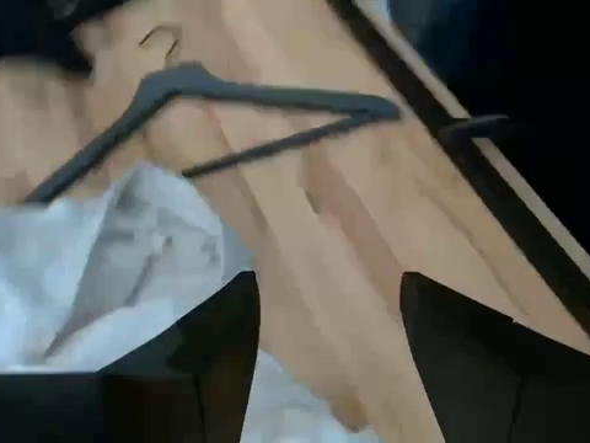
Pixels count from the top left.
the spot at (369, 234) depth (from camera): 35.5 centimeters
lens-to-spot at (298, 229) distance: 36.8 centimeters
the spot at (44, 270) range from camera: 33.3 centimeters
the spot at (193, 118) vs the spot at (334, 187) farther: the spot at (193, 118)
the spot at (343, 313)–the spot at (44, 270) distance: 25.4 centimeters
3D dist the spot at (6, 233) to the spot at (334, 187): 30.2 centimeters
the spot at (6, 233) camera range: 35.5 centimeters
